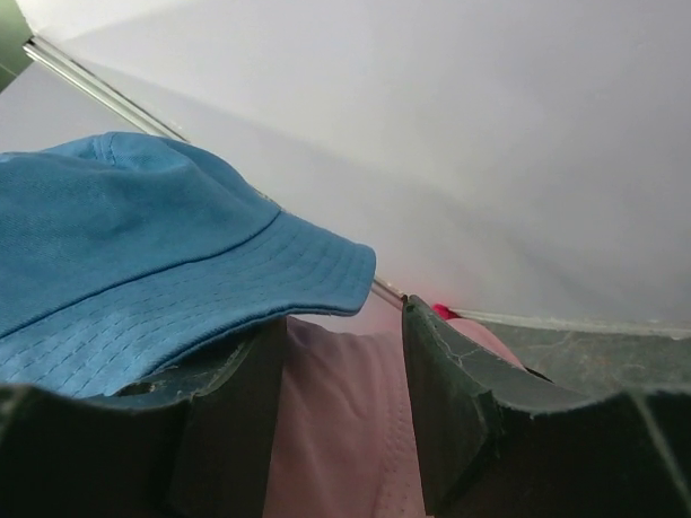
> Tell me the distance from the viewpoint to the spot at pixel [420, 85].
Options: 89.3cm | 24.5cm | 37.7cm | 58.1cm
37.7cm
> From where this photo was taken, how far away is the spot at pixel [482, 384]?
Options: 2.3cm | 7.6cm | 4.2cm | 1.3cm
7.6cm
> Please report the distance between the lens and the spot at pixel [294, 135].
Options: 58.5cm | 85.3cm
58.5cm
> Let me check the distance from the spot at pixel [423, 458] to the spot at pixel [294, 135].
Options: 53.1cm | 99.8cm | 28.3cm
53.1cm
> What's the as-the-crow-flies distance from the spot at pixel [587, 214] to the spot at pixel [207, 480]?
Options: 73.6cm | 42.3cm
42.3cm
